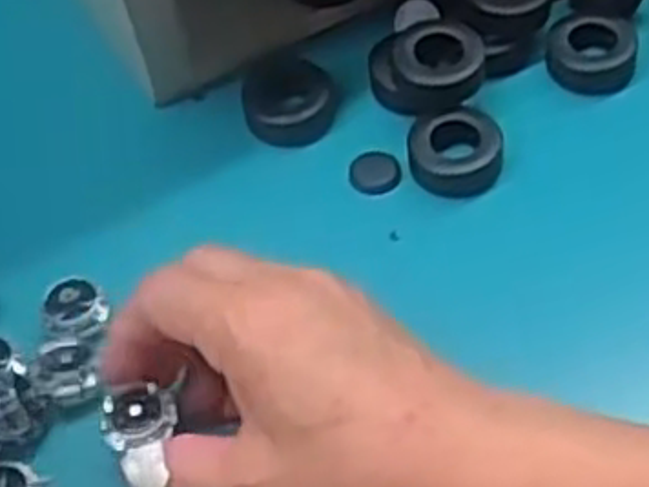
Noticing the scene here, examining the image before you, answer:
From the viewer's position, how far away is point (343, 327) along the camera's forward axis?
0.362 meters

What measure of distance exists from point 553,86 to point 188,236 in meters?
0.177

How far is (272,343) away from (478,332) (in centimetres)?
14.2

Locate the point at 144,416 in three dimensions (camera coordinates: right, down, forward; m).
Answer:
(-0.060, 0.058, 0.409)

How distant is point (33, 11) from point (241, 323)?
0.301 m

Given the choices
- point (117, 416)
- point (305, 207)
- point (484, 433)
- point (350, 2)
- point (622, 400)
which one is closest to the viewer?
point (484, 433)

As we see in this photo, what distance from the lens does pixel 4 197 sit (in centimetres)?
52.1

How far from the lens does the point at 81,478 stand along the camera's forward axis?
0.421 metres

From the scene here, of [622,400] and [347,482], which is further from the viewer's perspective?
[622,400]

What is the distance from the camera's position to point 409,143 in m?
0.502

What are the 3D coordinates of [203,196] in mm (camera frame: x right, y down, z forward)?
(-51, -20, 518)

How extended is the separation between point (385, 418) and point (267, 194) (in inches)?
7.39

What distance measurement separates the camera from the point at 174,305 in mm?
381

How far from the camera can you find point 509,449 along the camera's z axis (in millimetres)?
336

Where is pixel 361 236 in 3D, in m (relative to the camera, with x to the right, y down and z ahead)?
(0.015, -0.003, 0.487)

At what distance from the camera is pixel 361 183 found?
1.664 ft

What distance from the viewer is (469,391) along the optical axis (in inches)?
14.23

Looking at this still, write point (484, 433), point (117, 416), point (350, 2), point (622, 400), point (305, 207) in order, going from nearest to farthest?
point (484, 433) < point (117, 416) < point (622, 400) < point (305, 207) < point (350, 2)

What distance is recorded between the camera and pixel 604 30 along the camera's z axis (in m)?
0.536

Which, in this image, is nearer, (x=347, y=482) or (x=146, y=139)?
(x=347, y=482)

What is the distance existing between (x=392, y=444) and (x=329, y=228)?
0.546ft

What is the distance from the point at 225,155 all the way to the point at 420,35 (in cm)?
9.9

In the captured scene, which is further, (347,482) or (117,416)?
(117,416)
